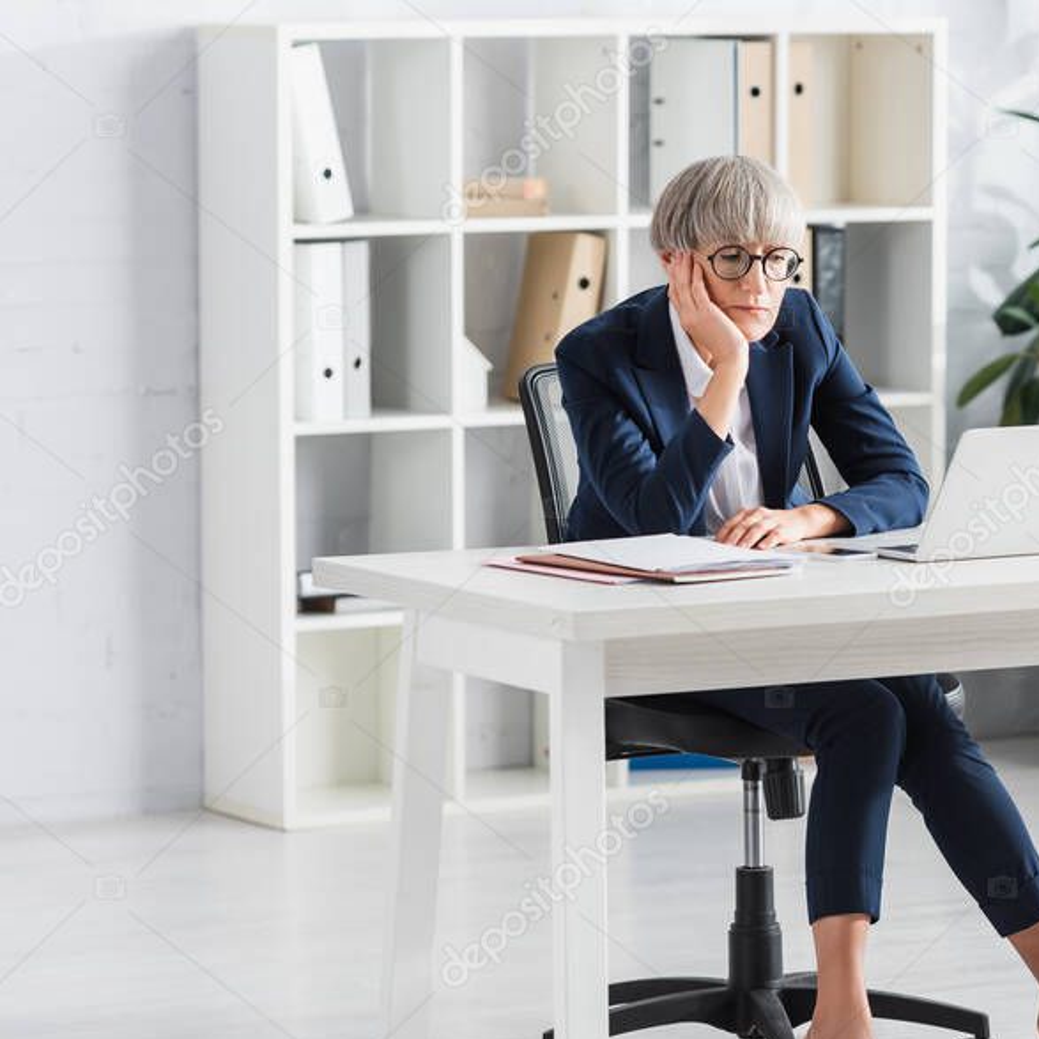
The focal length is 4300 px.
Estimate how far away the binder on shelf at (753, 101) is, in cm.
812.5
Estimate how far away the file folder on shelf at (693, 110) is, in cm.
808.7
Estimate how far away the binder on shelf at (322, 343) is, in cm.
753.0
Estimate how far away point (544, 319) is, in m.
7.999
